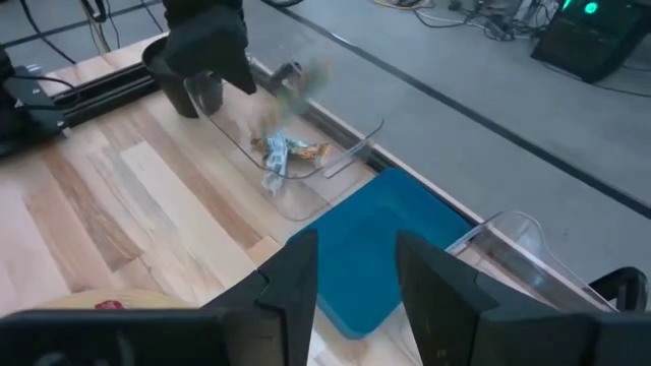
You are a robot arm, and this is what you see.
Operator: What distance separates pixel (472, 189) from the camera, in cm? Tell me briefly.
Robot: From the lens, pixel (472, 189) is about 160.2 centimetres away.
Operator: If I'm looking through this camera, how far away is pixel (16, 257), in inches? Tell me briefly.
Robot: The z-distance from the camera to pixel (16, 257) is 15.7 inches.
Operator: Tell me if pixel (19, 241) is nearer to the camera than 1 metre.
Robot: Yes.
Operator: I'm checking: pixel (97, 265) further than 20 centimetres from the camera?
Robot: Yes.
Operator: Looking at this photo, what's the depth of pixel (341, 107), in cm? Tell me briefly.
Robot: Pixel (341, 107) is at a depth of 193.9 centimetres.
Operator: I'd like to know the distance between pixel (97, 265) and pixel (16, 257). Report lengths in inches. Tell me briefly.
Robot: Pixel (97, 265) and pixel (16, 257) sit about 3.9 inches from each other.
